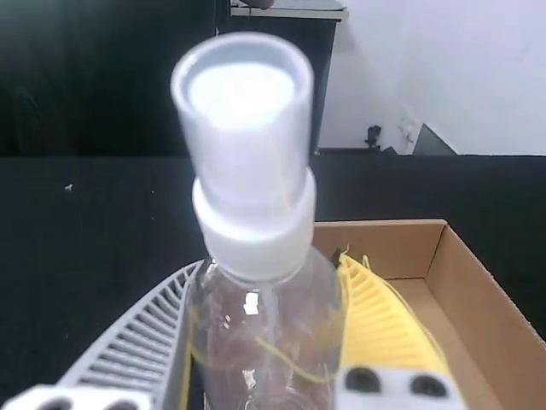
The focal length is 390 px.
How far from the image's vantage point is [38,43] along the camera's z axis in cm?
44.2

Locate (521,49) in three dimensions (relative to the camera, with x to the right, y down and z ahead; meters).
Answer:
(0.549, -0.320, 0.823)

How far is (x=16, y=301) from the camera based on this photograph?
0.262 metres

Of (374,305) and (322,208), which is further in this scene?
(322,208)

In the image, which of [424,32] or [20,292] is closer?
[20,292]

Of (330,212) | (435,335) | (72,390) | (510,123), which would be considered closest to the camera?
(72,390)

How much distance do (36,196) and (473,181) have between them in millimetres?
440

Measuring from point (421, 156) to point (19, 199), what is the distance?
42.5 cm

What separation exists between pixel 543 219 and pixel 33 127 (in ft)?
1.898

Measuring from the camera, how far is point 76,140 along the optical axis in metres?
0.523

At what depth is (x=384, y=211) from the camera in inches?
14.67

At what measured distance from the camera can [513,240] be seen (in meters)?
0.344

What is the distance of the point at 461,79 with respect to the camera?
41.35 inches

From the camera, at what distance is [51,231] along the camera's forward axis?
323mm

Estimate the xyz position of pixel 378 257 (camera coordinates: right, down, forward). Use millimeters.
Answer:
(79, 39, 265)

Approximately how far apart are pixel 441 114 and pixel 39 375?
1.194 metres

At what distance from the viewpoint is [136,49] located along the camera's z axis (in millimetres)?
504
